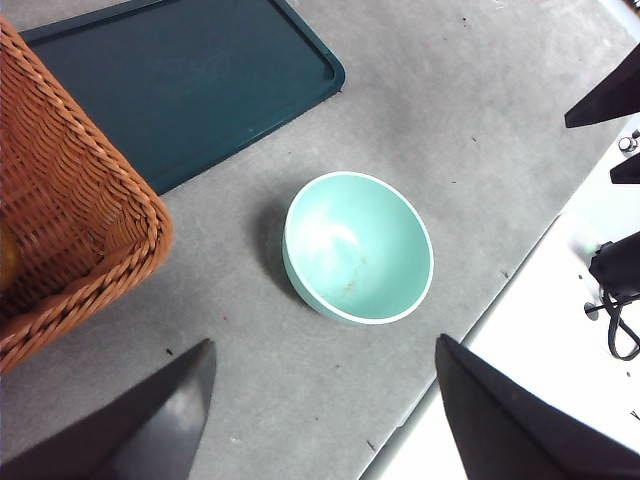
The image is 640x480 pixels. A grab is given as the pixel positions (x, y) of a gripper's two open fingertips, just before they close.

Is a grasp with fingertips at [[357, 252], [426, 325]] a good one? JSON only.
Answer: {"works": true}

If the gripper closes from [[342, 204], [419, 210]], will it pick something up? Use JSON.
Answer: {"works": false, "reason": "slips"}

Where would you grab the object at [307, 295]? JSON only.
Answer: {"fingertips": [[354, 249], [434, 250]]}

